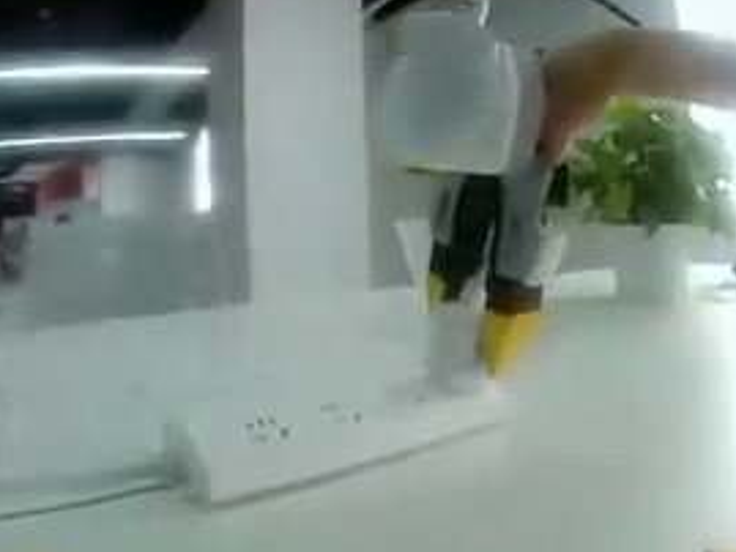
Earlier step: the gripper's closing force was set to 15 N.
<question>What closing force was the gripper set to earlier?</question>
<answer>The gripper's closing force was set to 15 N.</answer>
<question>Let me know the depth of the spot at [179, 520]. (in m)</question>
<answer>0.233 m</answer>
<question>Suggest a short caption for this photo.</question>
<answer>A gripper with yellow tips works at a white power strip on a white table.</answer>
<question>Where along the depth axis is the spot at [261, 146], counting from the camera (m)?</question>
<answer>2.743 m</answer>
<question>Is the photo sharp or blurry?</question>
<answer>The photo is blurry, with soft edges throughout.</answer>
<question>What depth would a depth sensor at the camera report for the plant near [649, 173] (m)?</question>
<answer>0.818 m</answer>
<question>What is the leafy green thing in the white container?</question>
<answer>It is a potted plant.</answer>
